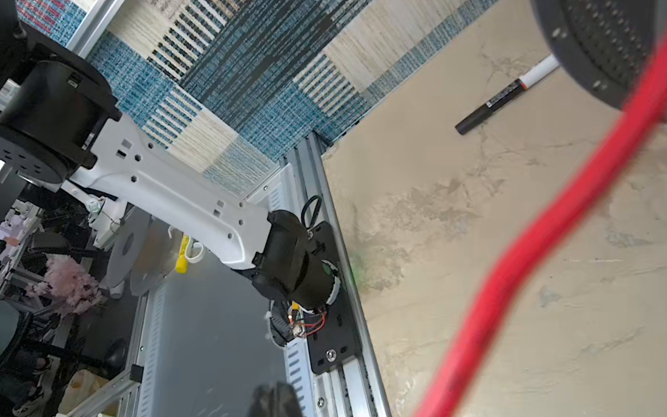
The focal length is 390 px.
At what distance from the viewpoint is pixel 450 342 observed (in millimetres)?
405

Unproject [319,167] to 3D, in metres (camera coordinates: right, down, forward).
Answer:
(-0.030, -0.068, 0.682)

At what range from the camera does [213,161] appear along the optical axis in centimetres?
74.5

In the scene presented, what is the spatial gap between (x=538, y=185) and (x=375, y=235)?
19.0cm

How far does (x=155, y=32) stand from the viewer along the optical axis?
0.566 meters

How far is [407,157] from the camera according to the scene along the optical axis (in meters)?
0.555

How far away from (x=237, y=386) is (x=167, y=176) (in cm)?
35.1

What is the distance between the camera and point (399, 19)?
0.643 metres

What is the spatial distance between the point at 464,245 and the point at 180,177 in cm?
30.2

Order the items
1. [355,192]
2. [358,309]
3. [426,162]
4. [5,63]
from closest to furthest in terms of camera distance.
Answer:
[5,63] < [358,309] < [426,162] < [355,192]

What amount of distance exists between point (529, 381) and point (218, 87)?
0.572 m

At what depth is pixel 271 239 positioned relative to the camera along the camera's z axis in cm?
42.0

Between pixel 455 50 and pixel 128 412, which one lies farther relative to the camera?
pixel 128 412

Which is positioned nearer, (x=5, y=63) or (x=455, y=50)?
(x=5, y=63)

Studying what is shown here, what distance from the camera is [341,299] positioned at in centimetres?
50.3

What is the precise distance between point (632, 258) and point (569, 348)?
0.273 ft

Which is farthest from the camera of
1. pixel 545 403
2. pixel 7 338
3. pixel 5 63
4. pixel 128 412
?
pixel 7 338

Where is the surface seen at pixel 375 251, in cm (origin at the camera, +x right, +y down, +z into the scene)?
(4.9, 5.1, 51.7)

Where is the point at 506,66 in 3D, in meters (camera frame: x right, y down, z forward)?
(0.212, -0.168, 0.518)

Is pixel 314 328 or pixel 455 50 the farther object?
pixel 455 50

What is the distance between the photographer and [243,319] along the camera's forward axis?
2.024 feet

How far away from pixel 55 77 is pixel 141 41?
0.369 meters

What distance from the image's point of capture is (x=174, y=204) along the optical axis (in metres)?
0.335
